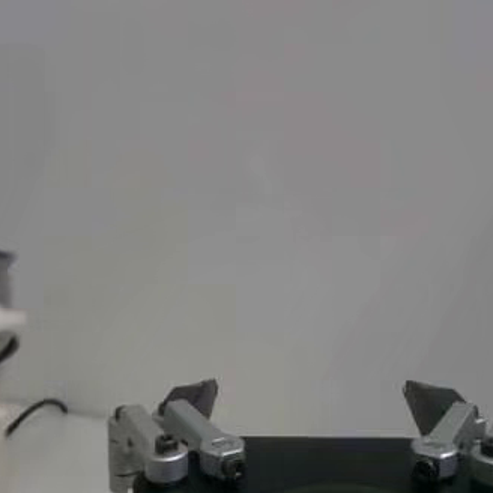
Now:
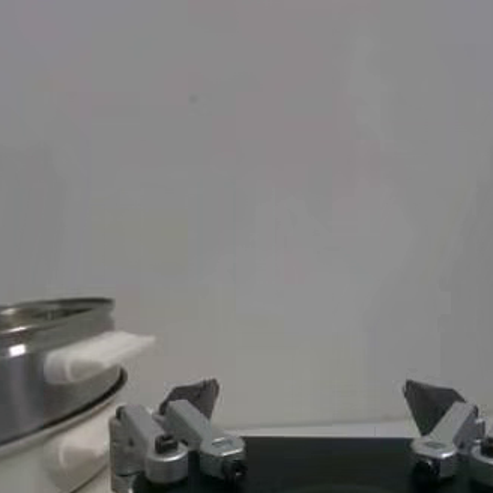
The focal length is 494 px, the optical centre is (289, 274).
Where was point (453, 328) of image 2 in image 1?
[456, 366]
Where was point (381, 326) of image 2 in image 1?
[368, 347]
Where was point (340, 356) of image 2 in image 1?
[313, 374]
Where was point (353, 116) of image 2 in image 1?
[376, 83]
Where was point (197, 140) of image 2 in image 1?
[188, 89]
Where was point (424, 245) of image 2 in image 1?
[438, 258]
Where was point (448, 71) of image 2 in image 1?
out of view
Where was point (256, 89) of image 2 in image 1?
[265, 35]
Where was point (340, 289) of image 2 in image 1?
[326, 293]
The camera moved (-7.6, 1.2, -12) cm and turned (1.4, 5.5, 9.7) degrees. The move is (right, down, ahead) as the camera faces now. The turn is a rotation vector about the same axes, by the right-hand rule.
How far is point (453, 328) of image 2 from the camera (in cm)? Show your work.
Match in image 1: (456, 366)
Lens distortion: small
Without the rotation = (456, 366) rotated by (-1.4, -5.5, -9.7) degrees = (419, 351)
Shift in x = 419 - 453 = -34 px
Pixels from centre = 419 - 289 = 130 px
Depth = (focal length * move right - pixels from centre * move ahead) / shift = (494 * (-7.6) - 130 * (-12)) / (-34) = (-3754.4 - (-1560)) / (-34) = -2194.4 / (-34) = 64.5 cm
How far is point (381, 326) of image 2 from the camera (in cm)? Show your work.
Match in image 1: (368, 347)
Lens distortion: small
Without the rotation = (368, 347) rotated by (-1.4, -5.5, -9.7) degrees = (332, 348)
Shift in x = 332 - 381 = -49 px
Pixels from centre = 332 - 289 = 43 px
Depth = (focal length * move right - pixels from centre * move ahead) / shift = (494 * (-7.6) - 43 * (-12)) / (-49) = (-3754.4 - (-516)) / (-49) = -3238.4 / (-49) = 66.1 cm
